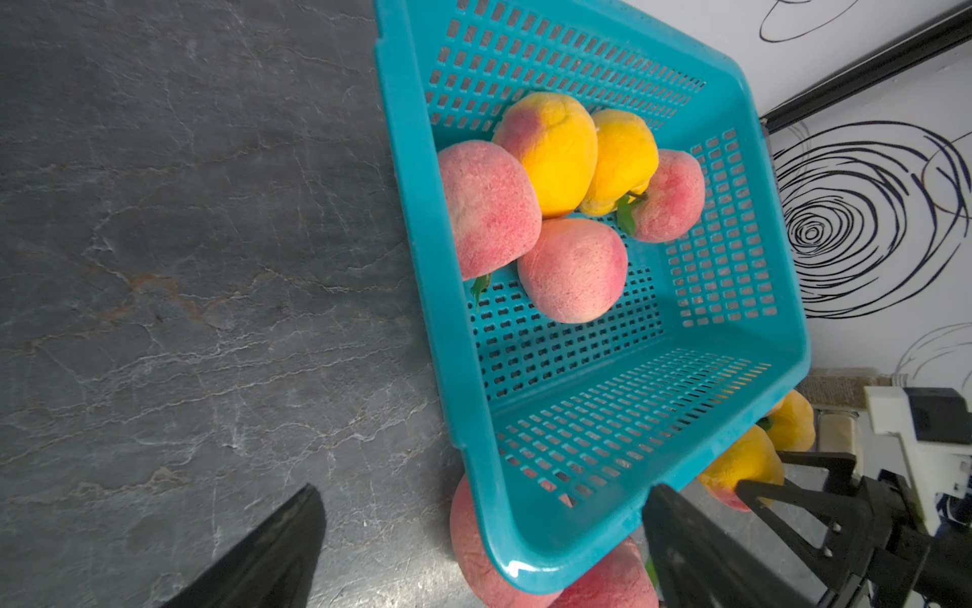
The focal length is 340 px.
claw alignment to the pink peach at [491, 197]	right: 0.4 centimeters, then up: 5.7 centimeters
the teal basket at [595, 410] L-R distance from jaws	right: 7.9 centimeters
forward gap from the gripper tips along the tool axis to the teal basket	12.0 centimeters
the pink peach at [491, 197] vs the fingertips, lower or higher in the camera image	higher
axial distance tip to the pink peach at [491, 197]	11.2 centimeters
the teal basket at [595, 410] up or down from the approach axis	down
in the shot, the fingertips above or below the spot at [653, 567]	above
